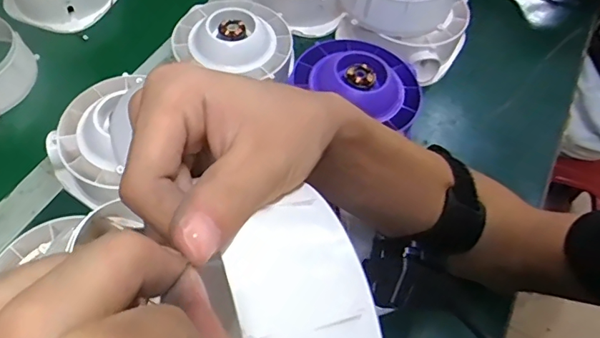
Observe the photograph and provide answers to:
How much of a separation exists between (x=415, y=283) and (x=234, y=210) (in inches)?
7.70

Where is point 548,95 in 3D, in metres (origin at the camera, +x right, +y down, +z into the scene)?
(0.278, -0.085, 0.575)

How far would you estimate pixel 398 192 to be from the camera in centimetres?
29.1

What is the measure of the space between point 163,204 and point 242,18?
376mm

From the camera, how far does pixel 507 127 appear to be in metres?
0.55

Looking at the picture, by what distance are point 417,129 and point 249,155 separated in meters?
0.38

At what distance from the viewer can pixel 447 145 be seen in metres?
0.53

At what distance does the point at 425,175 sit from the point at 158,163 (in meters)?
0.19

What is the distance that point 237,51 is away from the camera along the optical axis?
1.574ft

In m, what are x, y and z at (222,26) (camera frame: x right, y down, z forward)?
(-0.082, -0.151, 0.492)

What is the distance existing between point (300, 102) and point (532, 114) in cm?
43.6

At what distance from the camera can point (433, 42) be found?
525mm

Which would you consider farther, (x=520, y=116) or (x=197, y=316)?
(x=520, y=116)

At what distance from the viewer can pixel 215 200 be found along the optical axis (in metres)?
0.15

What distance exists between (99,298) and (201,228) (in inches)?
1.75

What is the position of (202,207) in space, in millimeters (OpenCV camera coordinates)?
(-29, 11, 141)

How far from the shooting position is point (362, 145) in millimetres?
254

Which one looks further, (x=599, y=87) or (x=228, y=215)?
(x=599, y=87)

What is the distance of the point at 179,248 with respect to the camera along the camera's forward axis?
0.425ft

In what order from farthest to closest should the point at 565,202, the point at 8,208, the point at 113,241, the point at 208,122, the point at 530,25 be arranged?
the point at 565,202 > the point at 530,25 > the point at 8,208 > the point at 208,122 > the point at 113,241

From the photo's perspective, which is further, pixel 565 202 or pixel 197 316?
pixel 565 202

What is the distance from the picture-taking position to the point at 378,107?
18.31 inches

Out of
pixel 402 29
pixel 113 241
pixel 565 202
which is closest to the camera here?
pixel 113 241
